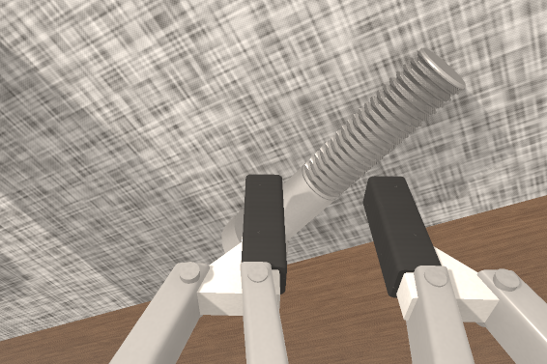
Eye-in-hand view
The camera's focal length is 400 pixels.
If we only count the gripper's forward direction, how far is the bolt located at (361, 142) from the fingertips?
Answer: 6mm
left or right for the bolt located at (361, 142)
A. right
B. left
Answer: A.
